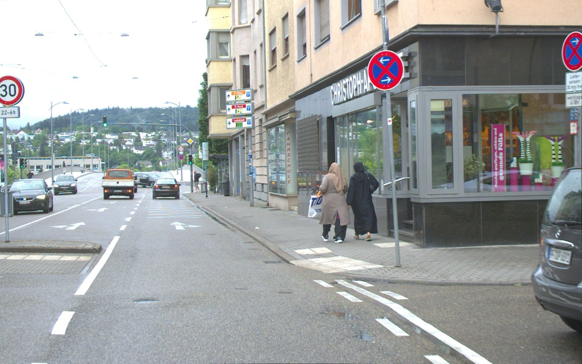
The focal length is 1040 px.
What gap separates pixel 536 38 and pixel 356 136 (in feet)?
21.3

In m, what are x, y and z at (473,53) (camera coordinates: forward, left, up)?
(17.94, -3.18, 2.14)

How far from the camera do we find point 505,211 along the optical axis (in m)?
18.2

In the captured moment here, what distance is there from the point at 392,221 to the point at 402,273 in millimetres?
6142

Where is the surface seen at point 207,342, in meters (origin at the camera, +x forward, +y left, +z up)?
(9.01, 0.71, -1.41)

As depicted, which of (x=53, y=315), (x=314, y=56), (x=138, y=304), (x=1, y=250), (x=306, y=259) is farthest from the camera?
(x=314, y=56)

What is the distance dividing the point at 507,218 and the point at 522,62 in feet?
8.90

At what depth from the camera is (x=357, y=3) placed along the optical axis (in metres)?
25.1

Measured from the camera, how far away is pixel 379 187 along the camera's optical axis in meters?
20.3

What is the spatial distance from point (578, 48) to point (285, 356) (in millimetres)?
9463

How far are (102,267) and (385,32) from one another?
324 inches

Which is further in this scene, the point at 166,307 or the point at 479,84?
the point at 479,84

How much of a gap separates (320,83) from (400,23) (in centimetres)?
908

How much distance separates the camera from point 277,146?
42.1 meters

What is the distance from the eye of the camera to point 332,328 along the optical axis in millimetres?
9774

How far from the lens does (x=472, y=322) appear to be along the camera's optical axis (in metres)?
10.1

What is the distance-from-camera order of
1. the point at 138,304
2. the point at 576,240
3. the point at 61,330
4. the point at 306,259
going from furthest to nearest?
the point at 306,259, the point at 138,304, the point at 61,330, the point at 576,240

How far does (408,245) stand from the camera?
60.7ft

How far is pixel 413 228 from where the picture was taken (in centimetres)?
2056

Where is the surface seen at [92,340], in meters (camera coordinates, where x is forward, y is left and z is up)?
(9.21, 1.74, -1.43)

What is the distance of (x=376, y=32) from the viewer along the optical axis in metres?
22.1

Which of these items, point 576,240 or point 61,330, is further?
point 61,330

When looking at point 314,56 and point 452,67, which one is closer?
point 452,67
